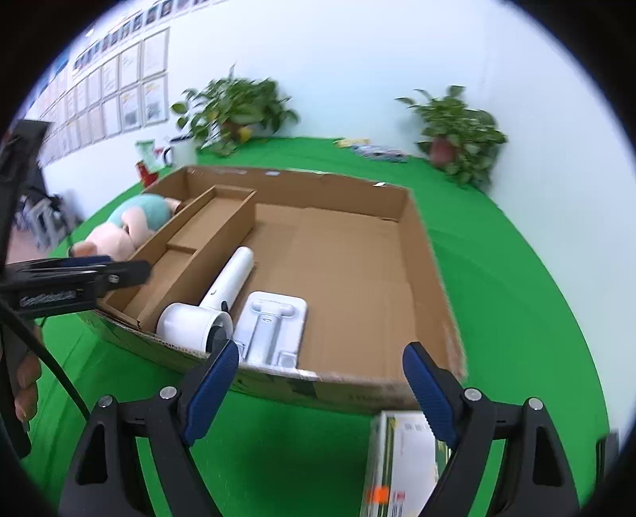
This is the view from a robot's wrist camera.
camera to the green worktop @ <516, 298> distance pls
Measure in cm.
Approx. 32.3 centimetres.
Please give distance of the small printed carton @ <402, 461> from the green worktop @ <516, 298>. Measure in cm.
Approx. 35.5 centimetres.
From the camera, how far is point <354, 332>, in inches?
Approx. 9.9 inches.
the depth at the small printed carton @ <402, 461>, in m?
Approx. 0.129 metres.
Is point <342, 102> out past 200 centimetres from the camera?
No.
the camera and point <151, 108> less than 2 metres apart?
Yes.
